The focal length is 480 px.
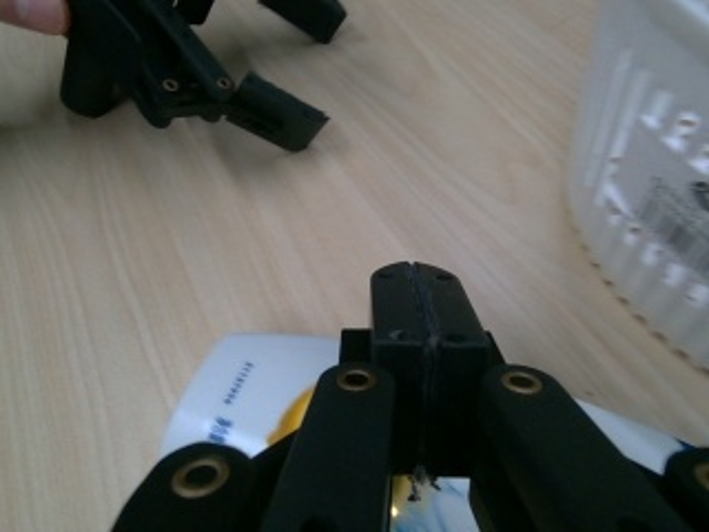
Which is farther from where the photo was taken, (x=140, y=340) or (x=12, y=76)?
(x=12, y=76)

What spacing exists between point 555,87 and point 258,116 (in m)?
0.139

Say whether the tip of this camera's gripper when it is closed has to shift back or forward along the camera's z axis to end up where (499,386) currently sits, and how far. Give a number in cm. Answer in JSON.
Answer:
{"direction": "back", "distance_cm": 4.4}

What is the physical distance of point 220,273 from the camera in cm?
20.4

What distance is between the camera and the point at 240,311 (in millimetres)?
193

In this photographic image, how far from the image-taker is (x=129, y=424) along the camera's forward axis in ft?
0.579

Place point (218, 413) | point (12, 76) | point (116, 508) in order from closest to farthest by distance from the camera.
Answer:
point (218, 413) → point (116, 508) → point (12, 76)

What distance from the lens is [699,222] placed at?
0.366ft

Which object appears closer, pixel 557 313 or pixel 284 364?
pixel 284 364

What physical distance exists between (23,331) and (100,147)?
0.352 feet

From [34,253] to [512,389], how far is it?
0.238m

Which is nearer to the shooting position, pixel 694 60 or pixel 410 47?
pixel 694 60

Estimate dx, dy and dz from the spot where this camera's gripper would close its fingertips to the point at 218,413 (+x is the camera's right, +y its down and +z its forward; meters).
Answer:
(-0.049, 0.035, 0.023)

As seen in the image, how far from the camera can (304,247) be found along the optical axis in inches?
8.02

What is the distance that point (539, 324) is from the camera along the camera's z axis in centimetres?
16.9

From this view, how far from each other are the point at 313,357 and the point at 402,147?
11.8 centimetres

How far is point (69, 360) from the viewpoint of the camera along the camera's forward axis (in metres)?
0.195

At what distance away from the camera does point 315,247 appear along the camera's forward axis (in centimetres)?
20.3

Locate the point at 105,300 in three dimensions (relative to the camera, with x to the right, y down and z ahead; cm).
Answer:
(-10.7, 1.5, 20.8)

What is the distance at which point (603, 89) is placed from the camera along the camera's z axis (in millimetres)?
132

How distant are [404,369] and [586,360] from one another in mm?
111

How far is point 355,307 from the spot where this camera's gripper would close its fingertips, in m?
0.074

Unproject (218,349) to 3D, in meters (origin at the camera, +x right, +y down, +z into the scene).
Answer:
(-0.043, 0.026, 0.152)

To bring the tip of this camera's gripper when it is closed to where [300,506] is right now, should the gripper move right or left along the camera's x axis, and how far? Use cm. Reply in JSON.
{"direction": "left", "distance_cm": 1.6}

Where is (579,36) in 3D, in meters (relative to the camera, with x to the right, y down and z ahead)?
(0.114, -0.116, 0.240)

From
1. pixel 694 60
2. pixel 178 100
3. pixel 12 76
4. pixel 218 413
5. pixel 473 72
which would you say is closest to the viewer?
pixel 694 60

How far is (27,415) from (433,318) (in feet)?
0.592
